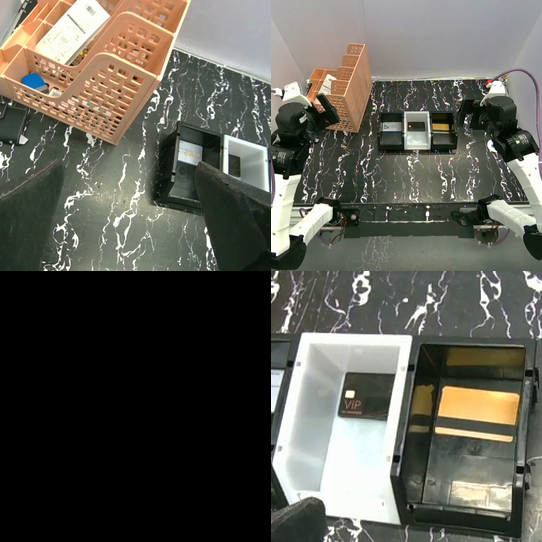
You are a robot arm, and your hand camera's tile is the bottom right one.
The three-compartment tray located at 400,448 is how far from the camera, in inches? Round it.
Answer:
15 in
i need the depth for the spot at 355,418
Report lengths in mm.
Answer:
497 mm
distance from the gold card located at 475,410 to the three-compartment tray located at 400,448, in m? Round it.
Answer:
0.11 m
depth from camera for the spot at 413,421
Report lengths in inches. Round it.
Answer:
16 in
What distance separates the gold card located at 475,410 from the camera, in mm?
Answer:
453 mm
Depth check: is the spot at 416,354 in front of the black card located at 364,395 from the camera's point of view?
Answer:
yes
